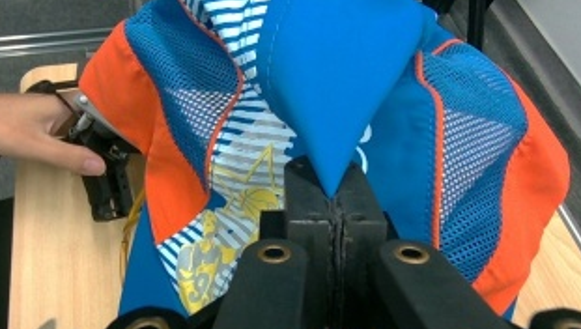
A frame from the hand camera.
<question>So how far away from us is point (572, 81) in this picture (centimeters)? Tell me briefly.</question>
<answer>Relative to the camera, point (572, 81) sits at a depth of 137.3 centimeters.</answer>
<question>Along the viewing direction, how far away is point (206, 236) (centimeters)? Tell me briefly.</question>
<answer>The camera is separated from point (206, 236) by 14.1 centimeters.</answer>
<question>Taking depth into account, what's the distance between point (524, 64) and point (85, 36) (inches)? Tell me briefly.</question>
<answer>In the real scene, point (524, 64) and point (85, 36) are separated by 60.3 inches, point to point.</answer>
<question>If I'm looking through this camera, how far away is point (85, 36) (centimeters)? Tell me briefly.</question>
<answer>From the lens, point (85, 36) is about 127.5 centimeters away.</answer>
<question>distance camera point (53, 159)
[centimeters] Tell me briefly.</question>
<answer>The range from the camera to point (53, 159) is 33.5 centimeters.</answer>
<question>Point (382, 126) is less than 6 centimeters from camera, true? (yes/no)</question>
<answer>no</answer>
